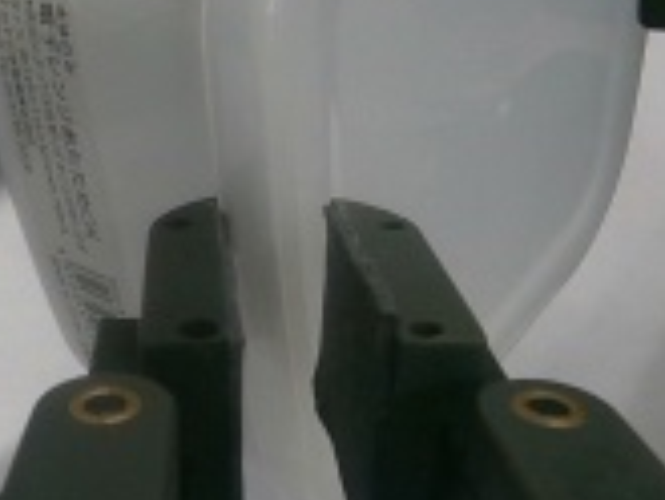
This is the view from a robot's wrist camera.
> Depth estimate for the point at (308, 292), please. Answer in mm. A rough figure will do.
127
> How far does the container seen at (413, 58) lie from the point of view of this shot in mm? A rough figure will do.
155
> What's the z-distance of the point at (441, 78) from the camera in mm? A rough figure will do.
166
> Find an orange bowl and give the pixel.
Orange bowl not found
